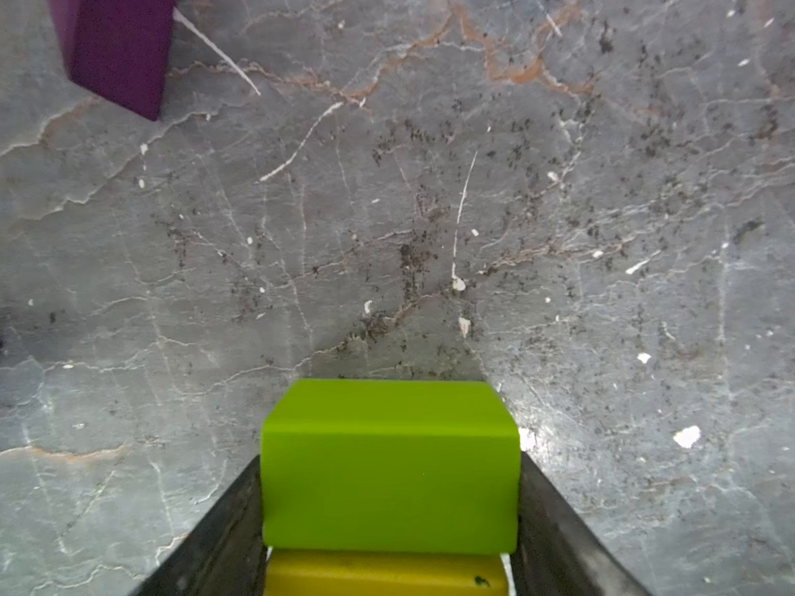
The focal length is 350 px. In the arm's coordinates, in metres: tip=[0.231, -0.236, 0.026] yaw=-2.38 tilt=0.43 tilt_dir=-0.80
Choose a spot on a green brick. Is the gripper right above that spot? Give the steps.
Green brick: at (389, 467)
Spot straight below the gripper: (390, 477)
Offset right in the picture ≈ 0.000 m
Offset up in the picture ≈ 0.012 m
Picture right, in the arm's axes = (cos(yaw), sin(yaw)) = (cos(-2.38), sin(-2.38)) = (-0.724, -0.690)
Picture up, in the arm's axes = (-sin(yaw), cos(yaw)) = (0.690, -0.724)
Move = offset right * picture right + offset up * picture up = 0.000 * (-0.724, -0.690) + 0.012 * (0.690, -0.724) = (0.008, -0.009) m
New position = tip + move = (0.231, -0.236) + (0.008, -0.009) = (0.239, -0.245) m
Distance to move = sqrt(0.008^2 + (-0.009)^2) = 0.012 m
Lined up (within 0.02 m)? 0.012 < 0.02, so yes
